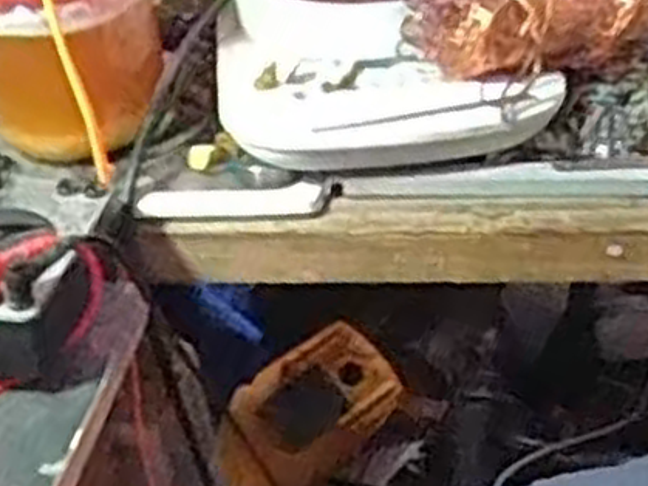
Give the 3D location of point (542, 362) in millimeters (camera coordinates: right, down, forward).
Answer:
(170, 94, 915)

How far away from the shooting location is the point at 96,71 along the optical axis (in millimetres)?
607

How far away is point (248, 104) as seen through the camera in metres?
0.580

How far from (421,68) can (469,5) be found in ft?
0.133

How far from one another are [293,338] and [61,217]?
412 mm

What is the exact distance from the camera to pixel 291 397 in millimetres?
895

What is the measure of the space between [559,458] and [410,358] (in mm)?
147

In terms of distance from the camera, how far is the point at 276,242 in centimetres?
56.4

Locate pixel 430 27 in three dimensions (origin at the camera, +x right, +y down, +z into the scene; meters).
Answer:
(0.051, -0.103, 0.565)

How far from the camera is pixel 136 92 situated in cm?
61.9

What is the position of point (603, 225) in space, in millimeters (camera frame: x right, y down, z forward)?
(128, -8, 540)

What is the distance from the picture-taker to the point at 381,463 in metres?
0.906

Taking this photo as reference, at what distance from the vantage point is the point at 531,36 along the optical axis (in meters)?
0.559

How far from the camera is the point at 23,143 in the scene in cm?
60.6

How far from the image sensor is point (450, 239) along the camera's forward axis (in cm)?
55.1
